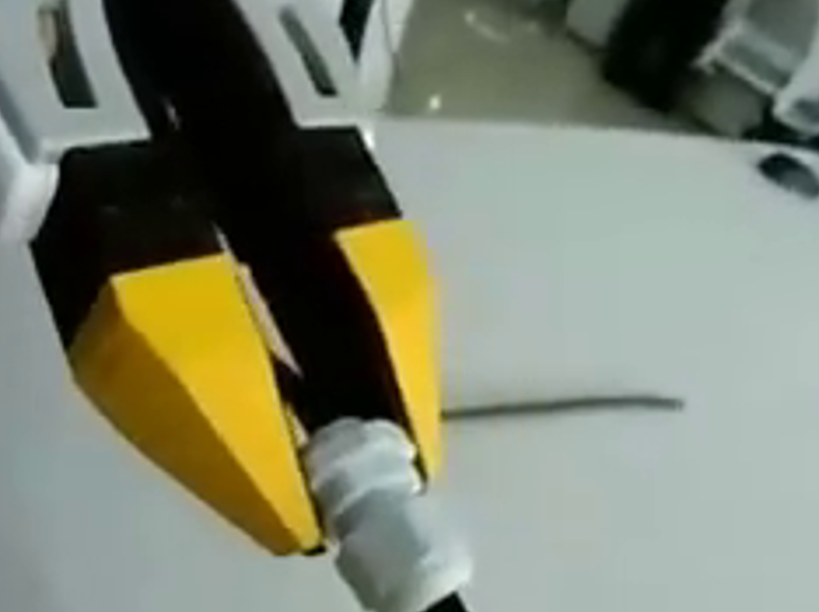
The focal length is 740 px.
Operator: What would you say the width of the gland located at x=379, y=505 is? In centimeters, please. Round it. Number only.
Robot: 2
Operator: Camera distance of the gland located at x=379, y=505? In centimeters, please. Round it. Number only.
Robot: 12
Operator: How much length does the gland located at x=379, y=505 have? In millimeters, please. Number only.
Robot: 33
